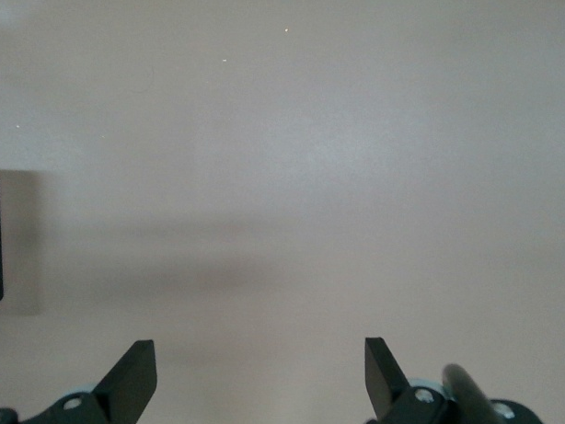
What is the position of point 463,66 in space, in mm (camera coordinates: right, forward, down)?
(311, 607, -250)

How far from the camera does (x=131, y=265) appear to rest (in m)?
0.626

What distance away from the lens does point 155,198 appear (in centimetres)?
61.7

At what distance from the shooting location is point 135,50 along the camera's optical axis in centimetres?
59.5

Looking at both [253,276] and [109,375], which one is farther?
[253,276]

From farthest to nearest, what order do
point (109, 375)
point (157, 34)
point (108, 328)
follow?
point (108, 328) → point (157, 34) → point (109, 375)

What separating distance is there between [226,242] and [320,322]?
0.222 m

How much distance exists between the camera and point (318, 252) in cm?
63.0

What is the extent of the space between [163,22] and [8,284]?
0.529 meters

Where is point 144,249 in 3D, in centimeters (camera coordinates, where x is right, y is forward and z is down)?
(-24.2, 62.4, 6.6)

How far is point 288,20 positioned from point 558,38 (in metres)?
0.462

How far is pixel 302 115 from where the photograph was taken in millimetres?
609

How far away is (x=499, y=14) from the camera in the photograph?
1.969 feet

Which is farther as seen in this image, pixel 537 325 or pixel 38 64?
pixel 537 325

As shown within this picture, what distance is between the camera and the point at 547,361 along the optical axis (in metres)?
0.657

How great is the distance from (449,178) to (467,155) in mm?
51

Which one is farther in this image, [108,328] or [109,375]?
[108,328]

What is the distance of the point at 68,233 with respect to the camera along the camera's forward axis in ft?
2.032

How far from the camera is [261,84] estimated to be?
60.3 cm

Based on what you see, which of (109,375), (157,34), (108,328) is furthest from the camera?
(108,328)

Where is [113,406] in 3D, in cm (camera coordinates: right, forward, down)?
(-5.5, 11.5, 6.3)

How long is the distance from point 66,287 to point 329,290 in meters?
0.468

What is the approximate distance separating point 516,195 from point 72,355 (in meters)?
0.850
